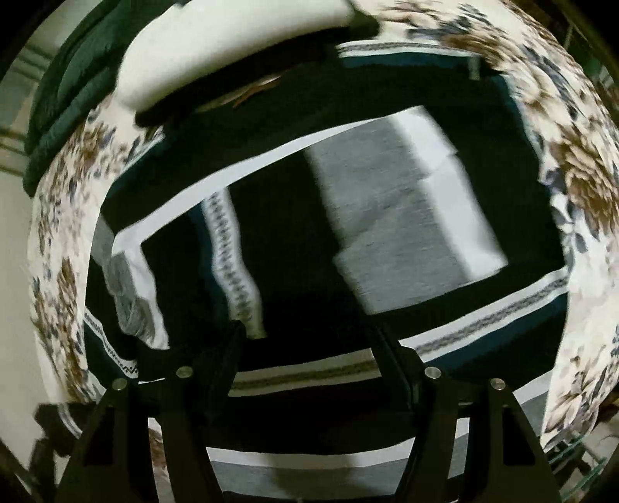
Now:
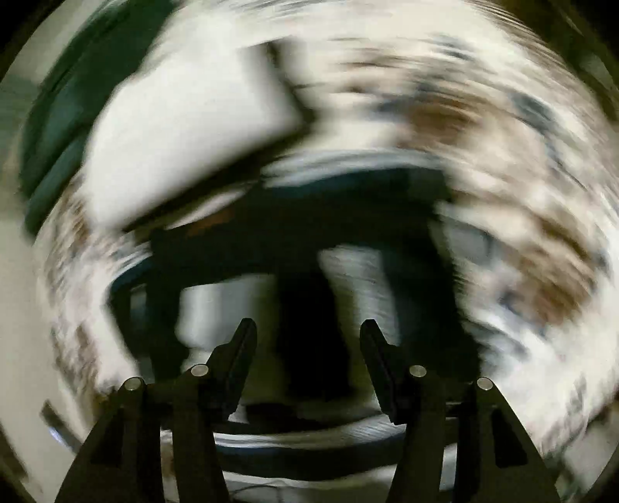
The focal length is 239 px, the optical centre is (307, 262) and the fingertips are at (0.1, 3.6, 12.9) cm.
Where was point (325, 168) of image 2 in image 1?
[385, 48]
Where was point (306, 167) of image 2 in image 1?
[366, 47]
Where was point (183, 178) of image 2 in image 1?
[229, 50]
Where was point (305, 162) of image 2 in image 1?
[362, 44]
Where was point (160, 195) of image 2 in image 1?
[200, 66]
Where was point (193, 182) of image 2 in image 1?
[239, 55]
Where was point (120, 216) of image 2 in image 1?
[152, 89]
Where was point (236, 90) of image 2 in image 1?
out of view
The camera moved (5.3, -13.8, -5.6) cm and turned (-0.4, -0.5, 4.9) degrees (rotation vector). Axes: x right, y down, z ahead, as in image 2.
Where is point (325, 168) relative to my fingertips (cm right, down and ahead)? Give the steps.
Match in image 1: (385, 48)
Lens distortion: too large to triangulate
Depth ≈ 22.3 cm
Right of the camera ≈ 1.8 cm
Down from the camera ≈ -9.4 cm
From the fingertips = (right, down, depth) - fingertips = (1.8, -9.4, 22.3) - (0.1, 3.6, 12.9) = (1.7, -13.0, 9.4) cm
Between the fingers? no
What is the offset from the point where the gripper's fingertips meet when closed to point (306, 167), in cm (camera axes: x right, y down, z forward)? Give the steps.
Match in image 1: (366, 47)
Lens distortion: too large to triangulate
Depth ≈ 22.9 cm
Right of the camera ≈ 0.0 cm
Down from the camera ≈ -9.7 cm
From the fingertips = (right, down, depth) - fingertips = (0.0, -9.7, 22.9) - (0.1, 3.6, 12.9) = (-0.1, -13.3, 10.0) cm
Between the fingers? no
